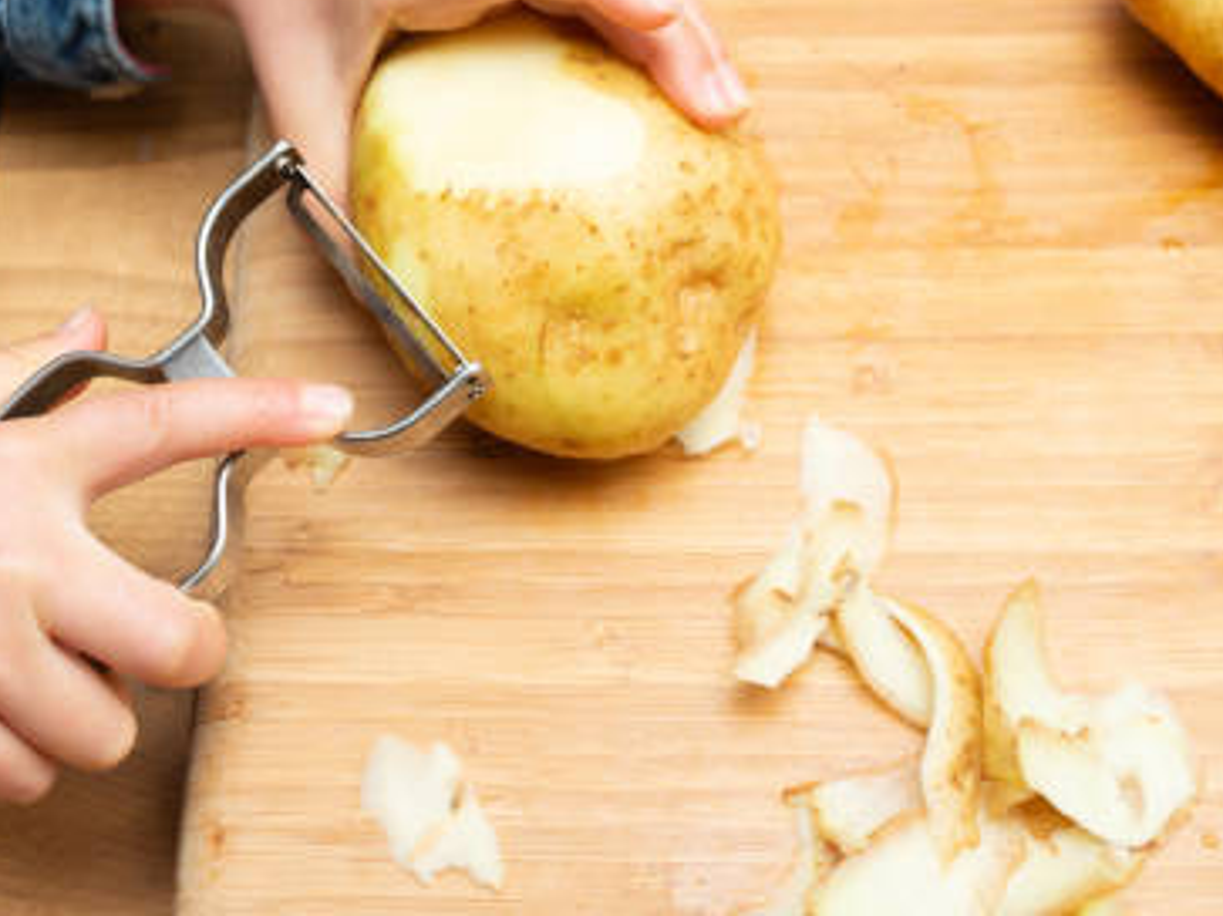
Q1. From where this photo was taken, how far away is the potato peel scrap near (948, 732)?
A1. about 15.5 inches

Q2. Judge whether the potato near (564, 230) lies more than 8 inches away from the camera.
A2. yes

Q3. Please give distance of the spot at (1049, 116) from the vegetable peeler near (213, 331).
A3. about 6.7 inches

Q4. In this photo, does the vegetable peeler near (213, 331) lie less than 38 inches from the point the shot was taken from?
A4. yes

Q5. What is the distance between the potato near (564, 230) and the potato peel scrap near (948, 732), measured point to point?
A5. about 4.2 inches

